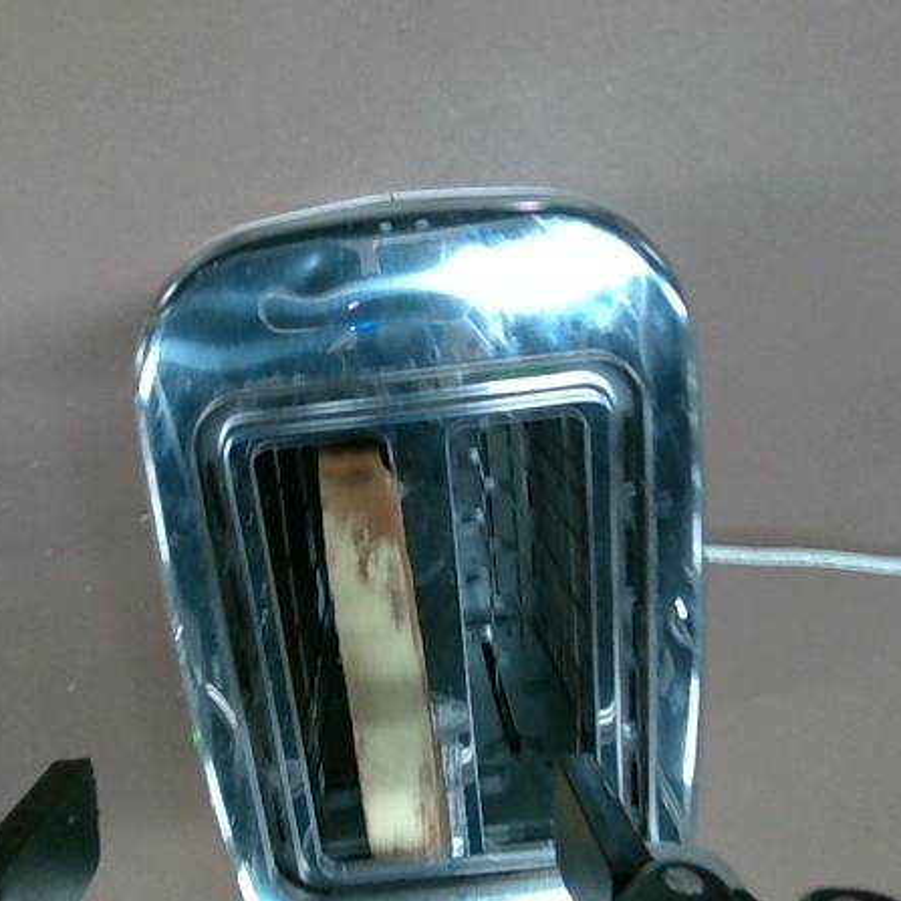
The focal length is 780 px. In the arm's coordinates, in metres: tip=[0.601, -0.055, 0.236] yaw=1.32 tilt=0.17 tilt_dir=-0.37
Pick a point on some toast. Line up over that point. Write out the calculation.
Toast: at (383, 644)
Going straight down, the gripper lands at: (340, 646)
Offset right in the image ≈ 0.012 m
Offset up in the image ≈ 0.001 m
Image right, in the arm's axes = (cos(yaw), sin(yaw)) = (cos(1.32), sin(1.32)) = (0.248, 0.969)
Image up, in the arm's axes = (-sin(yaw), cos(yaw)) = (-0.969, 0.248)
Move = offset right × image right + offset up × image up = 0.012 × (0.248, 0.969) + 0.001 × (-0.969, 0.248) = (0.002, 0.012) m
Goal = tip + move = (0.601, -0.055) + (0.002, 0.012) = (0.603, -0.043) m
Length of the move = √(0.002² + 0.012²) = 0.012 m
Lined up to begin with (within 0.02 m)? 0.012 < 0.02, so yes
